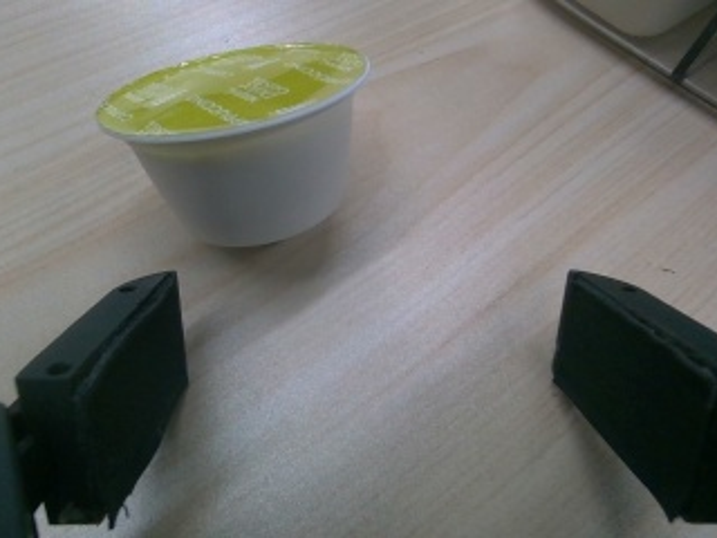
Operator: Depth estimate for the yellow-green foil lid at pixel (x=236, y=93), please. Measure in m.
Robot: Roughly 0.087 meters.
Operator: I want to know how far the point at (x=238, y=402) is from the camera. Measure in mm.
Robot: It's about 102 millimeters away.
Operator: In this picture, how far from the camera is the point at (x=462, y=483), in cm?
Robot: Approximately 9.8 centimeters.
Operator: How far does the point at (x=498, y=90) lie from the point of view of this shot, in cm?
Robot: It's roughly 15.2 centimeters from the lens.
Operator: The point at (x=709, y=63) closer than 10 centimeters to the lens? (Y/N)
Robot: N.
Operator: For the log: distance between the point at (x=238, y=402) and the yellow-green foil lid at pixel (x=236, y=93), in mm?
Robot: 63 millimeters or so.
